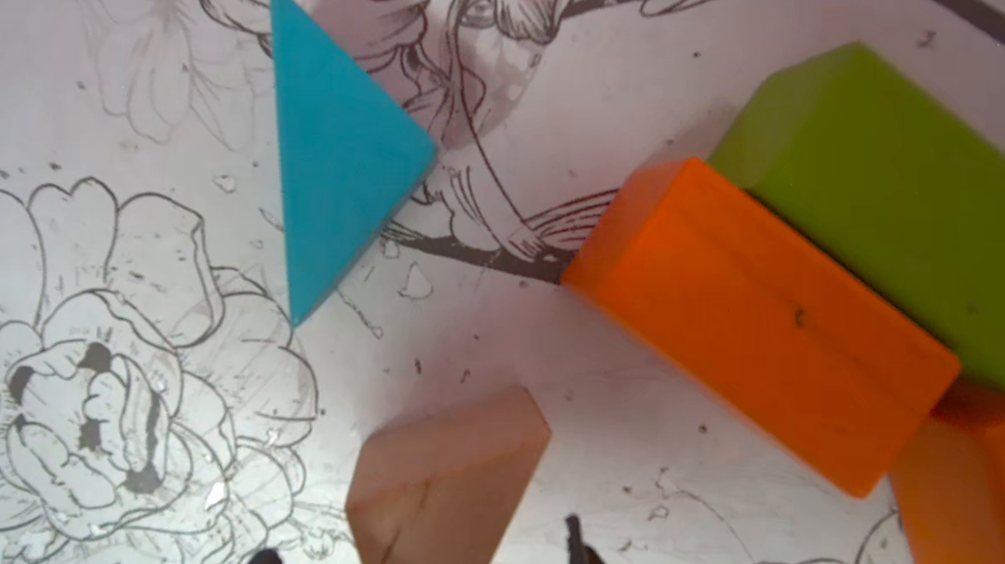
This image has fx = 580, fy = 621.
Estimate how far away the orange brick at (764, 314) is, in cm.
9.8
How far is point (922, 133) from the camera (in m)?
0.103
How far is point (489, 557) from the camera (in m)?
0.106
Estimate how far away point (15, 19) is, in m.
0.130
